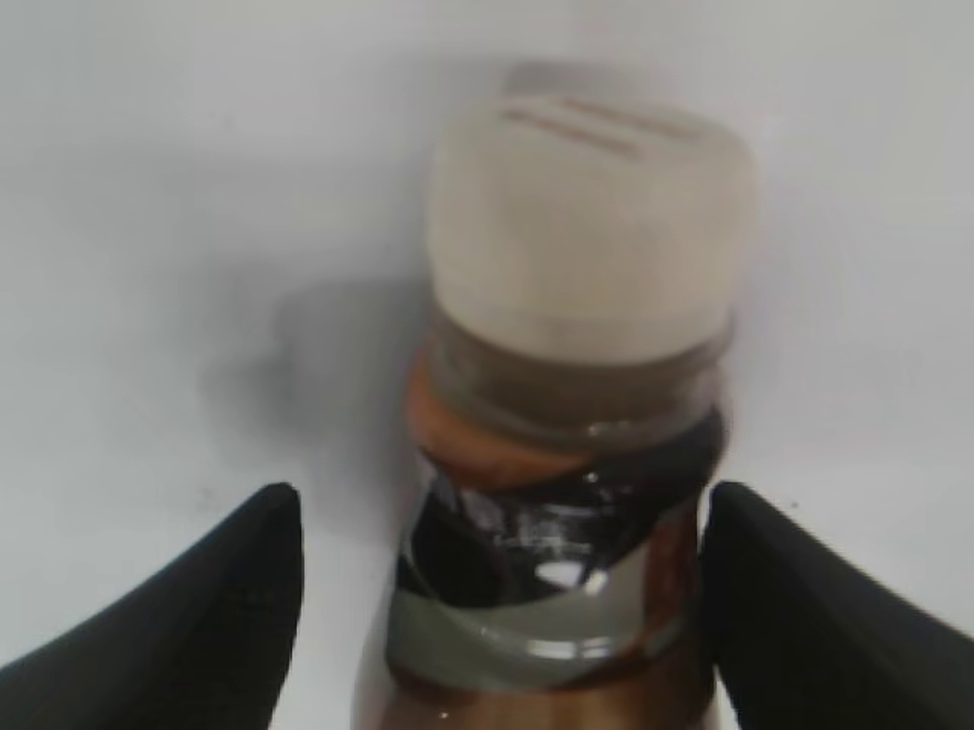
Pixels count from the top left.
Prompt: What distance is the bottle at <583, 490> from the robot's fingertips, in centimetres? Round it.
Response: 5

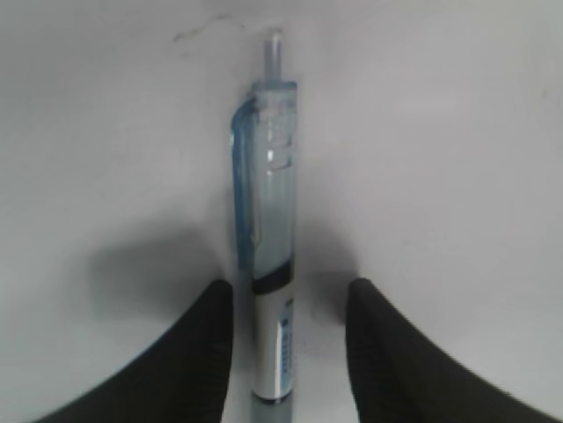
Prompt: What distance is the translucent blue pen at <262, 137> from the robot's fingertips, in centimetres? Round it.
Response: 5

